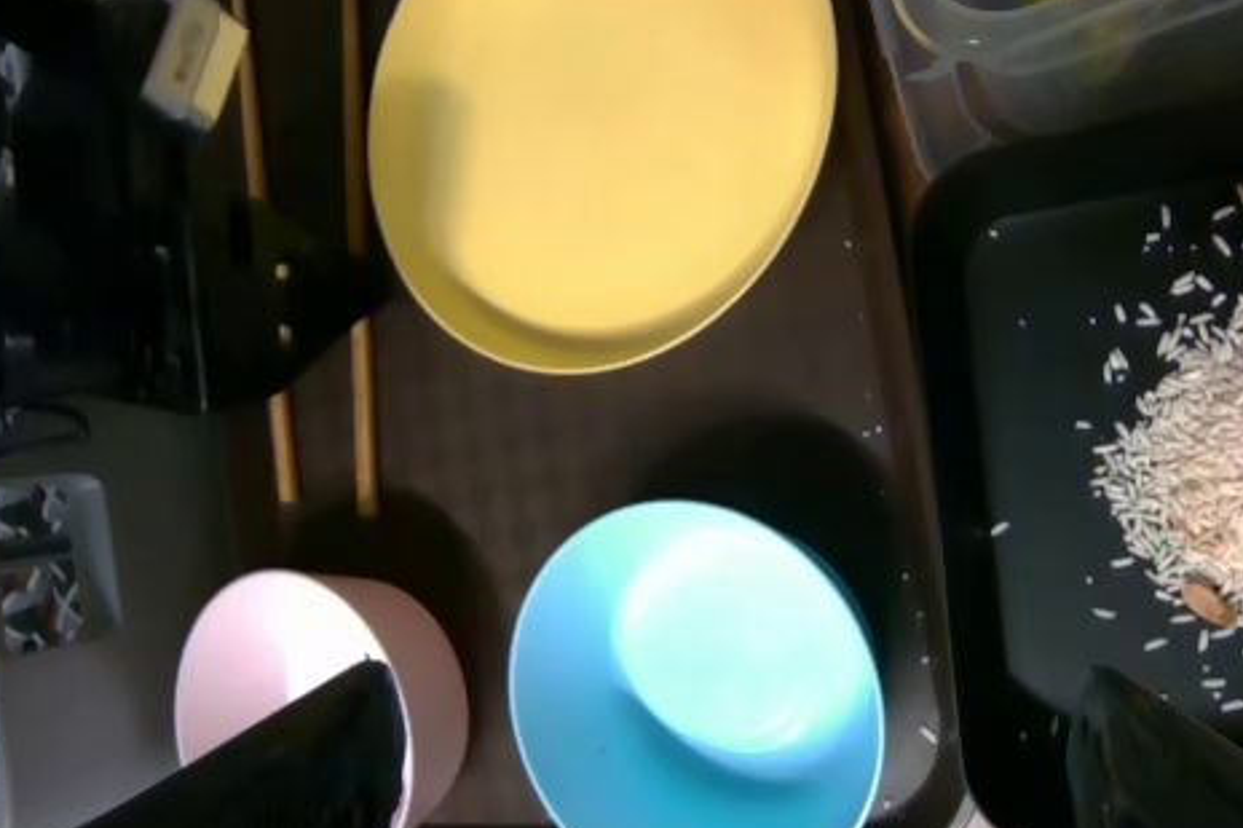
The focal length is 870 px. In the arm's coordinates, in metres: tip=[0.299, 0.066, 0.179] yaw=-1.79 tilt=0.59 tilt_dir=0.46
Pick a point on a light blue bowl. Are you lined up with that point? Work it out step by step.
Light blue bowl: at (695, 695)
Going straight down, the gripper lands at: (957, 553)
Error right in the picture ≈ -0.088 m
Error up in the picture ≈ -0.054 m
Picture right, in the arm's axes = (cos(yaw), sin(yaw)) = (cos(-1.79), sin(-1.79)) = (-0.217, -0.976)
Picture up, in the arm's axes = (-sin(yaw), cos(yaw)) = (0.976, -0.217)
Move = error right × picture right + error up × picture up = -0.088 × (-0.217, -0.976) + (-0.054) × (0.976, -0.217) = (-0.034, 0.098) m
Target = tip + move = (0.299, 0.066) + (-0.034, 0.098) = (0.265, 0.164) m
Length of the move = √((-0.034)² + 0.098²) = 0.104 m
Lined up (within 0.02 m)? 0.104 ≥ 0.02, so no
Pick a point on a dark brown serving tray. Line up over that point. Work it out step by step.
Dark brown serving tray: at (767, 424)
Going straight down, the gripper lands at: (957, 553)
Error right in the picture ≈ -0.064 m
Error up in the picture ≈ 0.038 m
Picture right, in the arm's axes = (cos(yaw), sin(yaw)) = (cos(-1.79), sin(-1.79)) = (-0.217, -0.976)
Picture up, in the arm's axes = (-sin(yaw), cos(yaw)) = (0.976, -0.217)
Move = error right × picture right + error up × picture up = -0.064 × (-0.217, -0.976) + 0.038 × (0.976, -0.217) = (0.051, 0.054) m
Target = tip + move = (0.299, 0.066) + (0.051, 0.054) = (0.350, 0.120) m
Length of the move = √(0.051² + 0.054²) = 0.074 m
Lined up before moving (within 0.02 m)? 0.074 ≥ 0.02, so no
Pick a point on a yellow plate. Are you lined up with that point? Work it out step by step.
Yellow plate: at (606, 89)
Going straight down, the gripper lands at: (957, 553)
Error right in the picture ≈ -0.124 m
Error up in the picture ≈ 0.159 m
Picture right, in the arm's axes = (cos(yaw), sin(yaw)) = (cos(-1.79), sin(-1.79)) = (-0.217, -0.976)
Picture up, in the arm's axes = (-sin(yaw), cos(yaw)) = (0.976, -0.217)
Move = error right × picture right + error up × picture up = -0.124 × (-0.217, -0.976) + 0.159 × (0.976, -0.217) = (0.182, 0.087) m
Target = tip + move = (0.299, 0.066) + (0.182, 0.087) = (0.481, 0.153) m
Length of the move = √(0.182² + 0.087²) = 0.202 m
Lined up (within 0.02 m)? 0.202 ≥ 0.02, so no
